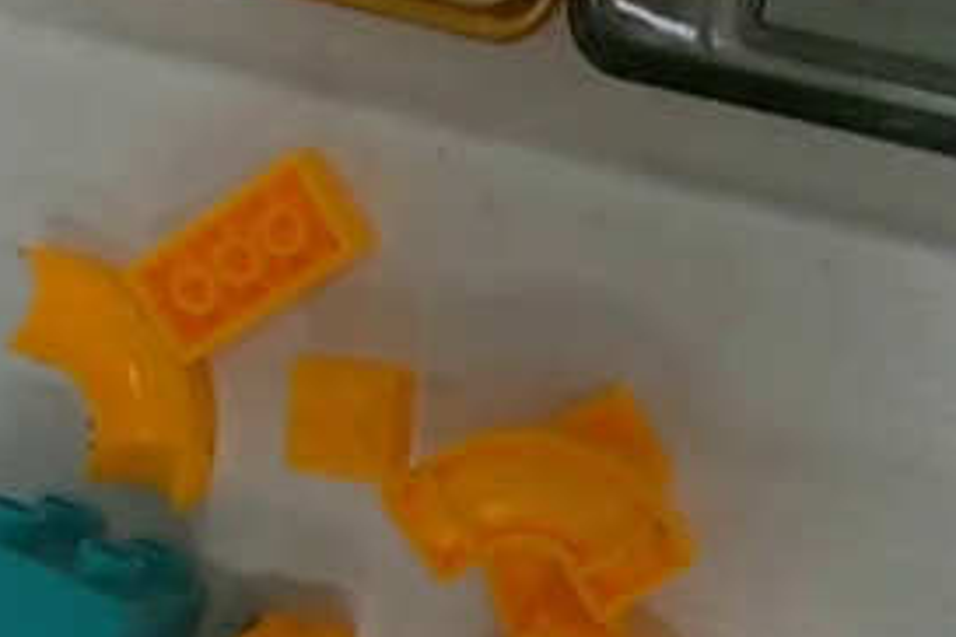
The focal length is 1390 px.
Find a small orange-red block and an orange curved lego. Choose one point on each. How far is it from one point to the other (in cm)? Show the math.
Small orange-red block: at (288, 232), depth ≈ 19.4 cm
Orange curved lego: at (85, 327), depth ≈ 20.4 cm
Gap in the image plane ≈ 3.5 cm
Depth gap = 20.4 - 19.4 = 1.0 cm
Total distance = sqrt(gap in the image plane^2 + depth gap^2) = sqrt(3.5^2 + 1.0^2) = 3.6 cm
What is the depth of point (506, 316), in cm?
20.0
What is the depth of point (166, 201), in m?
0.204
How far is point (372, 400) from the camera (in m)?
0.199
